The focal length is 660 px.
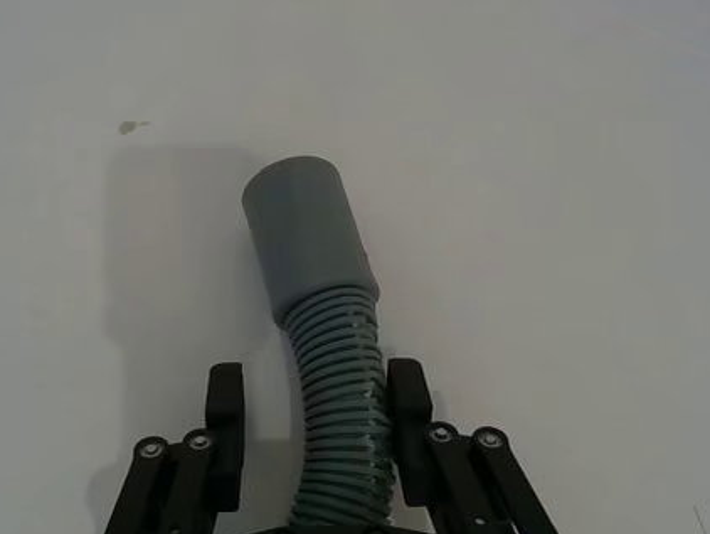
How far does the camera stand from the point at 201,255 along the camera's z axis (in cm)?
18.5

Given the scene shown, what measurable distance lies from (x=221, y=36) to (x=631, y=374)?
0.160 metres

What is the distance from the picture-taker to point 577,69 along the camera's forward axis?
22.3 centimetres

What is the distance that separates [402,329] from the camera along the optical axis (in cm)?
18.2

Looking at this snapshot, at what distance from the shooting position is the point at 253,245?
190 mm

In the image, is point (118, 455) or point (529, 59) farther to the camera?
point (529, 59)

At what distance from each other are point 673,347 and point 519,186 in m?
0.062

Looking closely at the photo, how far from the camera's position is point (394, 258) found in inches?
7.49

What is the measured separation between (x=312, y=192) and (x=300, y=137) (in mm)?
33

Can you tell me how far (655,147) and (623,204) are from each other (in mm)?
24

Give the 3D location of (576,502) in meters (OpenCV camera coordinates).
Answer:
(0.055, 0.059, 0.168)

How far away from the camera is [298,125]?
0.675ft

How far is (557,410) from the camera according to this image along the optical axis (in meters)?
0.177

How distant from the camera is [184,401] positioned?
0.551 ft

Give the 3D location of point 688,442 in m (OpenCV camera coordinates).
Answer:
(0.086, 0.046, 0.176)

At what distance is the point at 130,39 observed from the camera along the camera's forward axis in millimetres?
211

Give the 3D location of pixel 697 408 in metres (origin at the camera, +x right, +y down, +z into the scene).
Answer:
(0.090, 0.038, 0.180)

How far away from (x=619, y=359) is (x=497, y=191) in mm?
58

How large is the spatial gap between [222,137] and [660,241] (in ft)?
0.433

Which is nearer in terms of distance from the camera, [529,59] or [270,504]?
[270,504]
